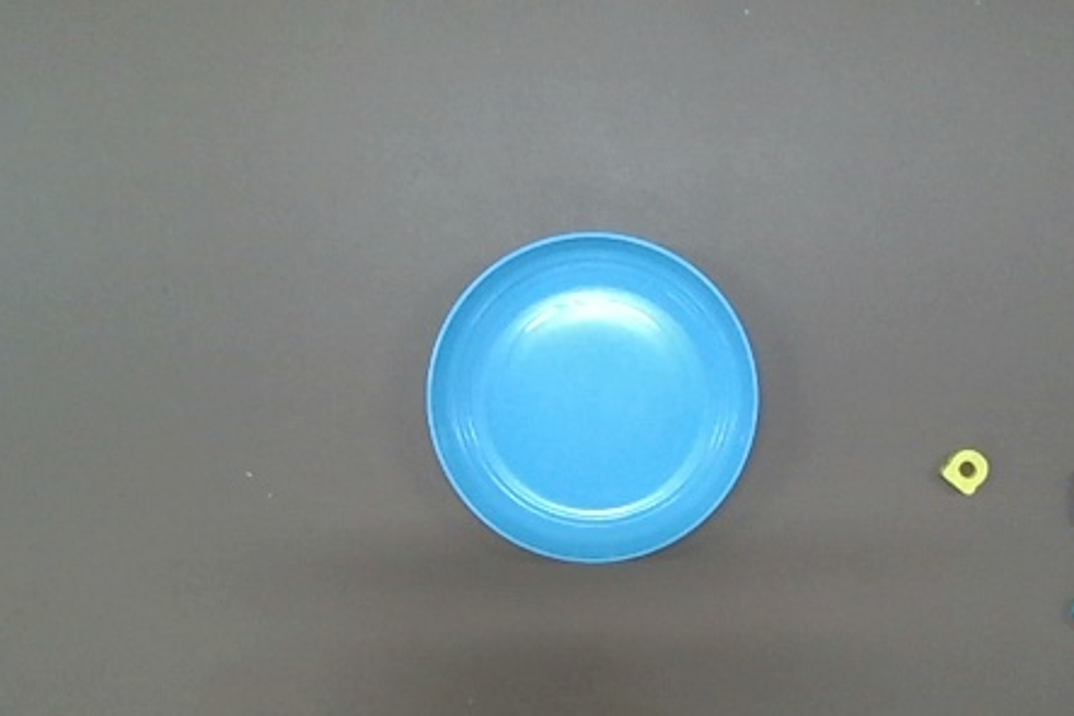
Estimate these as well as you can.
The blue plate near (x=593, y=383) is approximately 194 mm in width.
